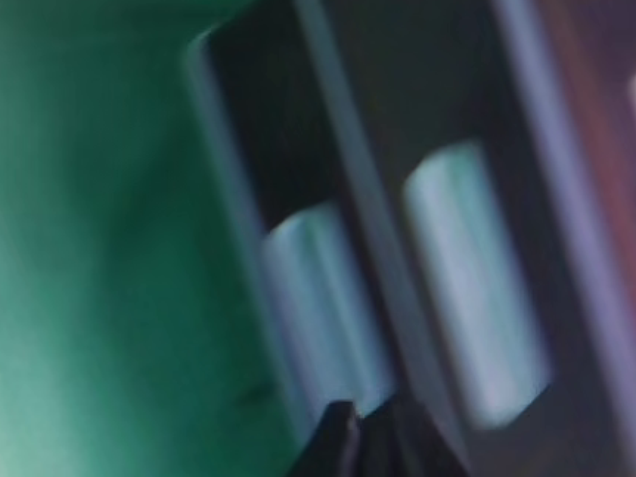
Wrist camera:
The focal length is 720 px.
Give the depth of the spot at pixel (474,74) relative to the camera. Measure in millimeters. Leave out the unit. 259
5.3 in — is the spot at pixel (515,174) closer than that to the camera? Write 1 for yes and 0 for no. 0
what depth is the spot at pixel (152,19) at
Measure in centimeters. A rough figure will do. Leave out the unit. 42
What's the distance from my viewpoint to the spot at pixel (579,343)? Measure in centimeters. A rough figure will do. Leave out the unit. 25
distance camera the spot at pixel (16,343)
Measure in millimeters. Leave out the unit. 326
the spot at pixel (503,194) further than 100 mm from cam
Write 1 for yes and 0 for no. 1
